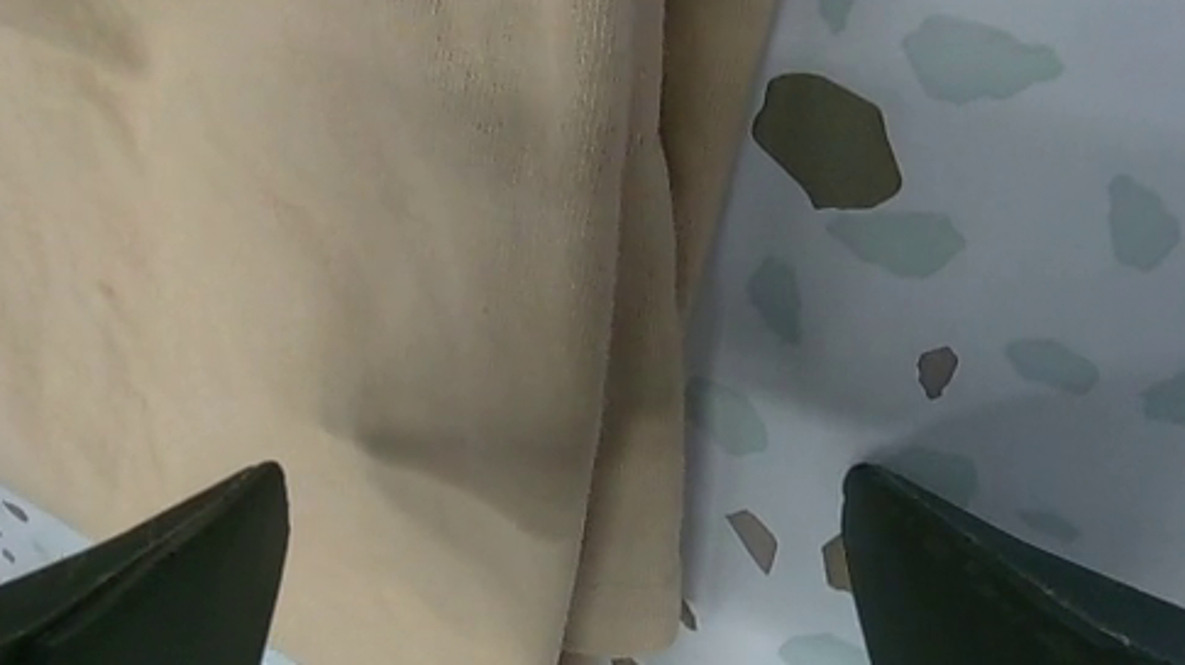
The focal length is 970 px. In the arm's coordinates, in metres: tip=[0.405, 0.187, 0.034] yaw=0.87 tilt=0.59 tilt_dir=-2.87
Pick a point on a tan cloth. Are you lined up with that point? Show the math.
Tan cloth: pixel (228, 113)
Spot straight below the gripper: (562, 487)
Error right in the picture: about -0.049 m
Error up in the picture: about 0.054 m
Picture right, in the arm's axes = (cos(yaw), sin(yaw)) = (cos(0.87), sin(0.87)) = (0.645, 0.764)
Picture up, in the arm's axes = (-sin(yaw), cos(yaw)) = (-0.764, 0.645)
Move = error right * picture right + error up * picture up = -0.049 * (0.645, 0.764) + 0.054 * (-0.764, 0.645) = (-0.073, -0.003) m
New position = tip + move = (0.405, 0.187) + (-0.073, -0.003) = (0.332, 0.184) m
Length of the move = sqrt((-0.073)^2 + (-0.003)^2) = 0.073 m
Lined up (within 0.02 m)? 0.073 >= 0.02, so no
